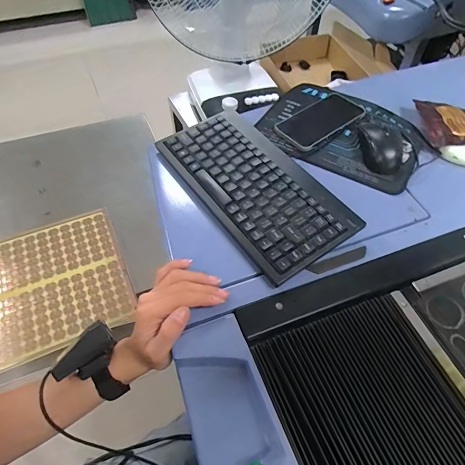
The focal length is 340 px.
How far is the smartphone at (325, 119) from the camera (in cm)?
59.0
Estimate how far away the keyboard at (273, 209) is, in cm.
48.4
